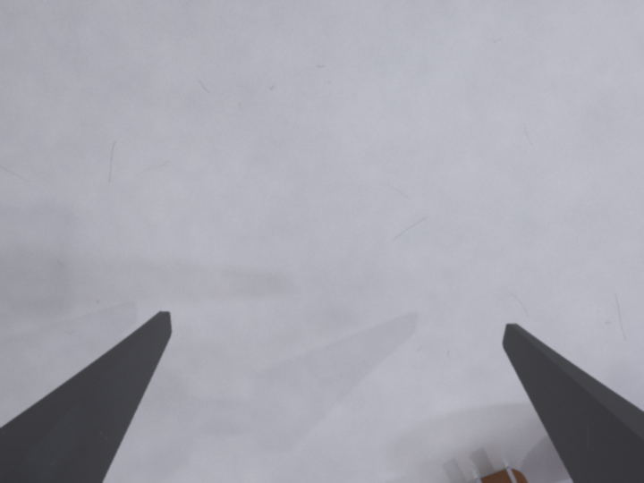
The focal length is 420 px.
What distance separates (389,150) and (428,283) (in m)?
0.05

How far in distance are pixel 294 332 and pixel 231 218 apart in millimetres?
49

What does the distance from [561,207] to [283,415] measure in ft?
0.43

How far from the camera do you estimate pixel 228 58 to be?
130 mm

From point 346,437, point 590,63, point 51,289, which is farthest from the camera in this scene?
point 346,437

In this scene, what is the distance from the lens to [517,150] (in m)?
0.14

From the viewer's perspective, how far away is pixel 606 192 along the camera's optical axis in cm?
14.3

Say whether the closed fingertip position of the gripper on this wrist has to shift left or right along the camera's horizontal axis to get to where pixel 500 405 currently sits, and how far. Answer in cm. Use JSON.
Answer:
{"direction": "right", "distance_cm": 6.7}

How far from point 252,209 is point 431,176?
0.06m

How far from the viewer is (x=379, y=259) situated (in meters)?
0.15

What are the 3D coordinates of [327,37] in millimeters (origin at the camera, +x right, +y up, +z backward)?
(2, 62, -128)

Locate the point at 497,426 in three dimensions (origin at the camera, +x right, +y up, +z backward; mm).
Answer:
(72, -76, -174)

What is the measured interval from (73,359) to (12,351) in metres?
0.02

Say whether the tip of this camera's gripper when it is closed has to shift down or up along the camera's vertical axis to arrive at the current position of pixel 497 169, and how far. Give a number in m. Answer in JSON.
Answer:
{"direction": "up", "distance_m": 0.049}

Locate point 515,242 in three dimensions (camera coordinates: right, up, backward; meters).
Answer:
(0.068, 0.000, -0.149)

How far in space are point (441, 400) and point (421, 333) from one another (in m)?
0.03

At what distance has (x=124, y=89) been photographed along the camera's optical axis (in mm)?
133

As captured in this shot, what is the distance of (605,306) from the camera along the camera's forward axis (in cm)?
15.7

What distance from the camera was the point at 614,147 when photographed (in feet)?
0.46

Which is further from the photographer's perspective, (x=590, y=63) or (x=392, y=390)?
(x=392, y=390)

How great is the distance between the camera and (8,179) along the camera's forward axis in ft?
0.47

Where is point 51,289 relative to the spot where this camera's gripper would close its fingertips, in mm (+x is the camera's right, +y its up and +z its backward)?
(-104, 8, -31)

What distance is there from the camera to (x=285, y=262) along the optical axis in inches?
5.97

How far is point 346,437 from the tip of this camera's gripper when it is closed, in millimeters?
77

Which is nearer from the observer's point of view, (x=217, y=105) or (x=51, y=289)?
(x=217, y=105)

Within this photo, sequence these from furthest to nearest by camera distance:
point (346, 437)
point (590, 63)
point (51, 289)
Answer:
1. point (346, 437)
2. point (51, 289)
3. point (590, 63)
